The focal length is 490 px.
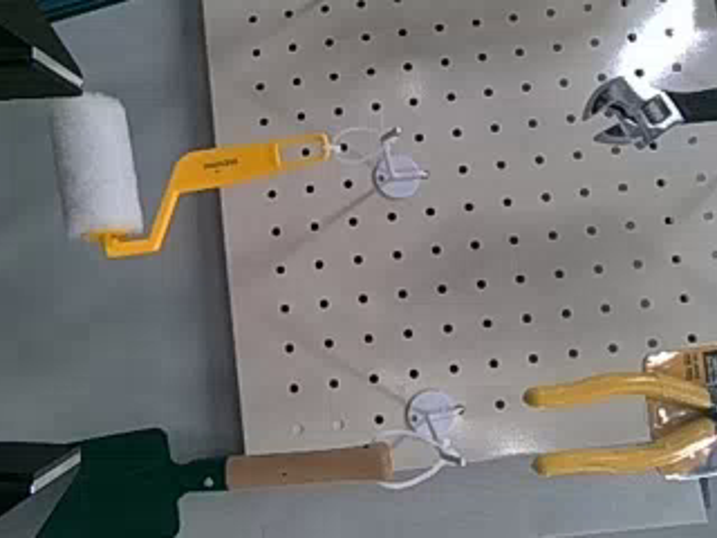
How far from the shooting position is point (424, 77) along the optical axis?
0.386 meters

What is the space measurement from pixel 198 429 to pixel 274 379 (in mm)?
82

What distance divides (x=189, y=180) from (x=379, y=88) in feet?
0.599

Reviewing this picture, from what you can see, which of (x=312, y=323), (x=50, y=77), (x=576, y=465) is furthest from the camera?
(x=312, y=323)

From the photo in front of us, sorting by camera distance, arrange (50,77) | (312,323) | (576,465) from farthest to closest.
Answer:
(312,323) → (576,465) → (50,77)

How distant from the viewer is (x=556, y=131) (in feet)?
1.252

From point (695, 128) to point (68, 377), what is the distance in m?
0.525

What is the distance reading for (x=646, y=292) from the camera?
369 millimetres

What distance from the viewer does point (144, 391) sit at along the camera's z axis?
1.220ft

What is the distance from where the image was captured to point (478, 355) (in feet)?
1.173

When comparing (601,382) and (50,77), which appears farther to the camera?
(601,382)

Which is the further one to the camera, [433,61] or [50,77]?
[433,61]

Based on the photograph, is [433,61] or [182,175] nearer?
[182,175]

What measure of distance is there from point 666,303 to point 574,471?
0.554 ft

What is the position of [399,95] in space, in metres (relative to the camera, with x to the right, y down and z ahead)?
(0.032, -0.137, 0.385)

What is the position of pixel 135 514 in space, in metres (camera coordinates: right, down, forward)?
(-0.133, 0.147, 0.277)

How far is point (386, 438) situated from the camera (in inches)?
13.67

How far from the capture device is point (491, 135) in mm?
378

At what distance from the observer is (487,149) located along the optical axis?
14.83 inches

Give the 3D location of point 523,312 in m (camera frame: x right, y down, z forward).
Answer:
(0.118, 0.032, 0.363)

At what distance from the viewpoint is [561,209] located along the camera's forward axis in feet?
1.223

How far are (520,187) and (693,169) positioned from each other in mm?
130

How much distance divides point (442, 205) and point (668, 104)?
0.478 feet
